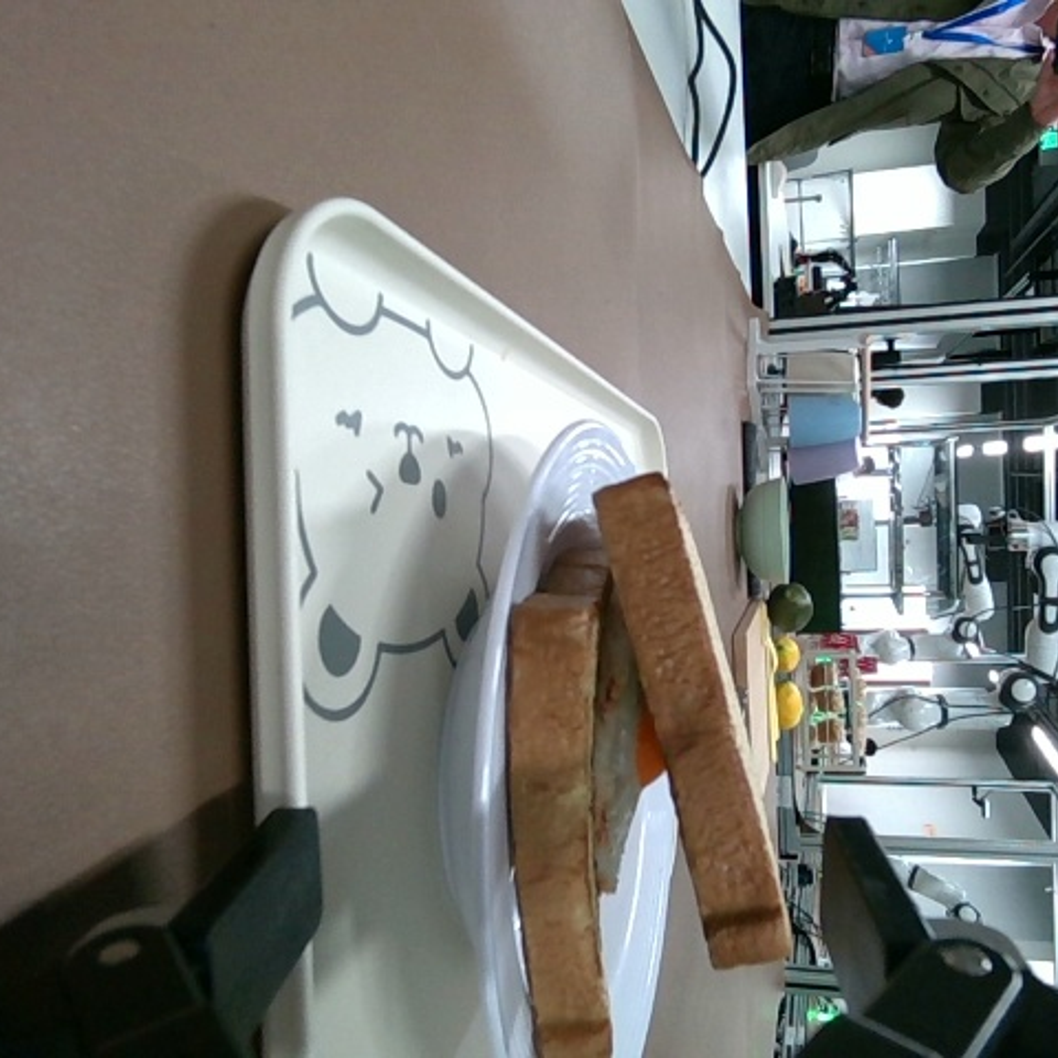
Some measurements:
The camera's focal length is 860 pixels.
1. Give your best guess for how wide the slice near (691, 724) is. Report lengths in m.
The true width of the slice near (691, 724) is 0.020m.
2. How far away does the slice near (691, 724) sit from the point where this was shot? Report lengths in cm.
The estimated depth of the slice near (691, 724) from the camera is 20.2cm.
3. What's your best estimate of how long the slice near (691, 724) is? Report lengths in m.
The true length of the slice near (691, 724), not its pixel size, is 0.118m.
